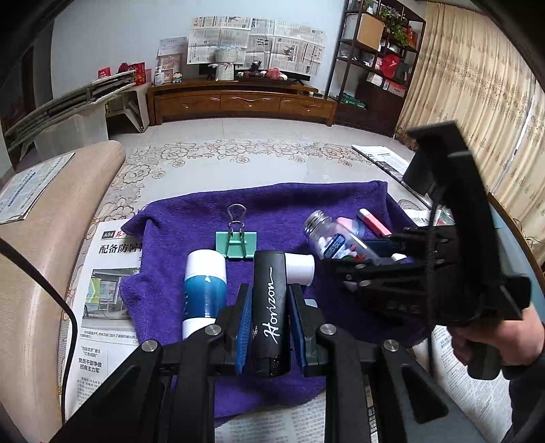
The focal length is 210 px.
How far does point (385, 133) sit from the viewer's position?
2170 mm

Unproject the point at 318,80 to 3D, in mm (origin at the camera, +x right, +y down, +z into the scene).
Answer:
(542, -1728, 1781)

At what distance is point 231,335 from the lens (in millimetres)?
74

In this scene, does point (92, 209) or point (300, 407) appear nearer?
point (300, 407)

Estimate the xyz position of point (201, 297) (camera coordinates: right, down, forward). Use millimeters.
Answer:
(-48, 43, 140)

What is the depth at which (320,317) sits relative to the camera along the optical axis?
0.087 meters

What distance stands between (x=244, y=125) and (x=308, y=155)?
4.698ft

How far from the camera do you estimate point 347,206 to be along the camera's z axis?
0.281 meters

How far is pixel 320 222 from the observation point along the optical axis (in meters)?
0.199

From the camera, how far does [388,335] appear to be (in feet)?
0.533

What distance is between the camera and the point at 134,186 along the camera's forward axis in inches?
10.70

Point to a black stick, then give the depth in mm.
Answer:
(271,307), 106 mm

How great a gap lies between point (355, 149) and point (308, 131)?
1.404m

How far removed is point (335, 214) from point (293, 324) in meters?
0.210

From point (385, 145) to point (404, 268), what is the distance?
237.6 cm

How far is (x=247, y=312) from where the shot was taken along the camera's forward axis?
97 millimetres

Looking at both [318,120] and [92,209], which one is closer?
[92,209]
